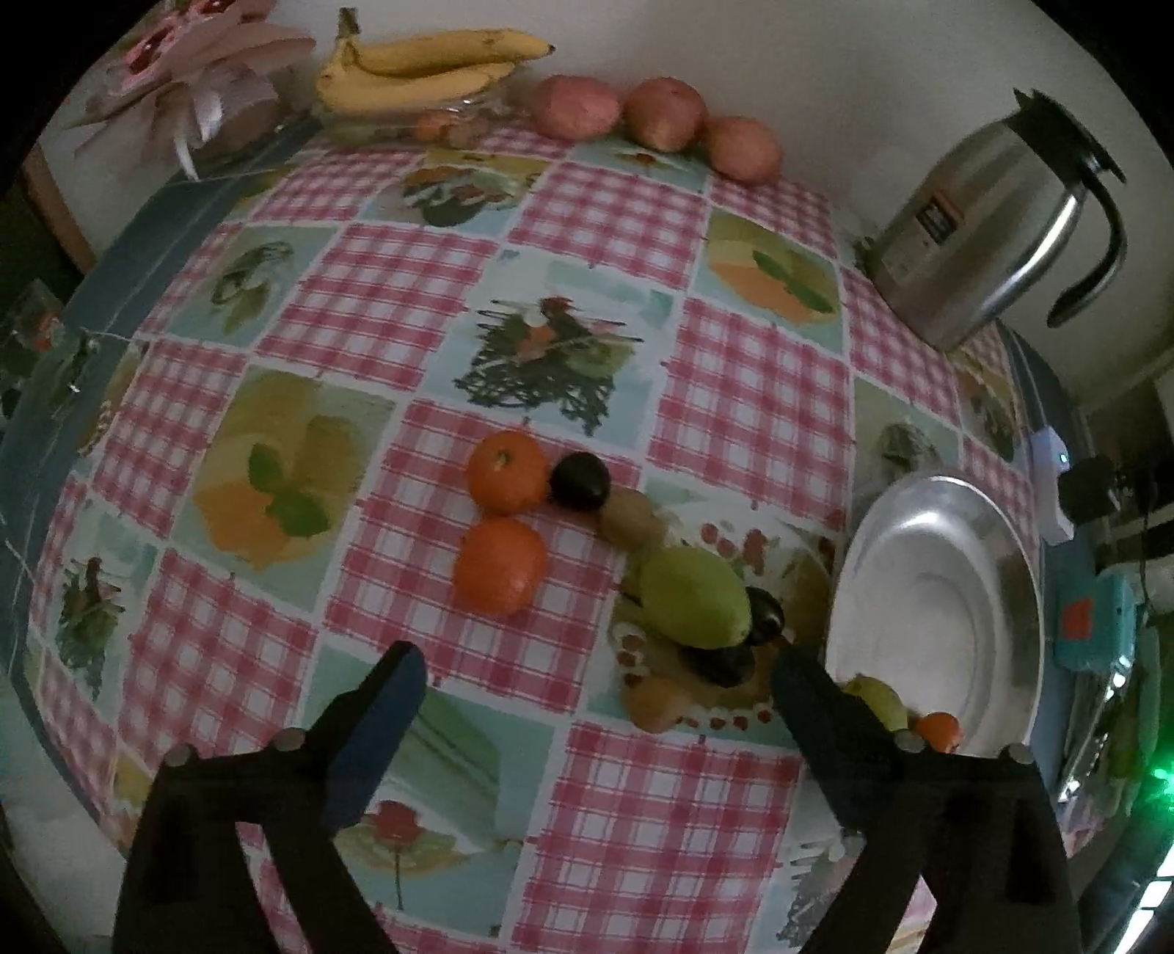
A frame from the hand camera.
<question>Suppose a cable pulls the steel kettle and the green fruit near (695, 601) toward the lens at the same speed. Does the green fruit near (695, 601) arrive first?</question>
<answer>yes</answer>
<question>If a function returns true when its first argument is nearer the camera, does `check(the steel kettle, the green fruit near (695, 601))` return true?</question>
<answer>no</answer>
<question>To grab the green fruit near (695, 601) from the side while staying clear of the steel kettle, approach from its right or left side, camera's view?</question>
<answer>left</answer>
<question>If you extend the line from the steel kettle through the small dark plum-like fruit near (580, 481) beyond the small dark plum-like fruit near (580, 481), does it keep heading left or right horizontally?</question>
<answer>left</answer>
